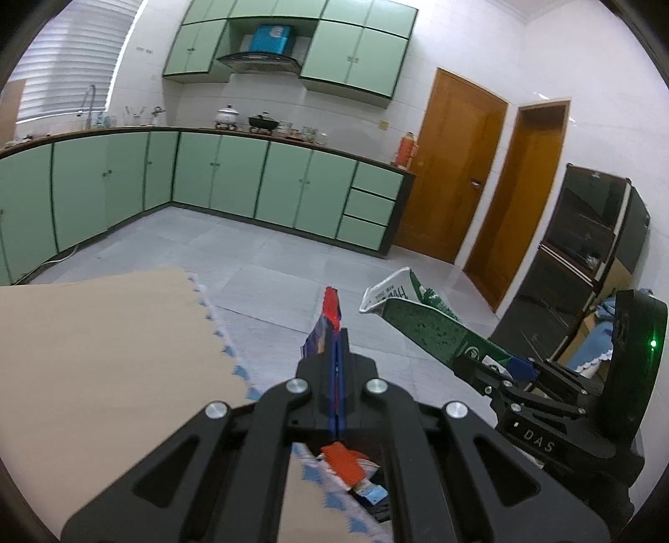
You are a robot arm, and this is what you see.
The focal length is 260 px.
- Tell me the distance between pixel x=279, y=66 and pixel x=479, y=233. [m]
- approximately 2.6 m
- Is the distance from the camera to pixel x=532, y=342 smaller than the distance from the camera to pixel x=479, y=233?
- yes
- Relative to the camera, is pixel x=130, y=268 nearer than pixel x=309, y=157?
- yes
